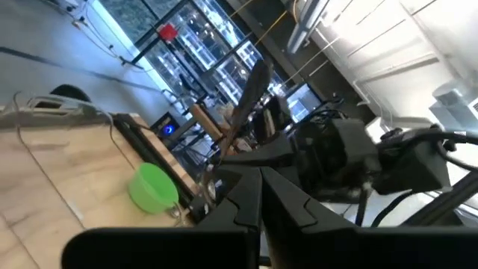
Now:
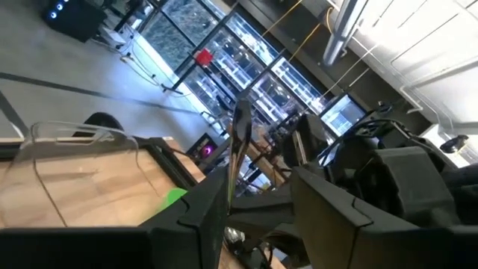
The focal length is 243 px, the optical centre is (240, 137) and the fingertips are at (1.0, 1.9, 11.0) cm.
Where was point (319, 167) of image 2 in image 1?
[286, 136]
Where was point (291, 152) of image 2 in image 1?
[260, 127]
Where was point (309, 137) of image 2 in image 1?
[278, 115]
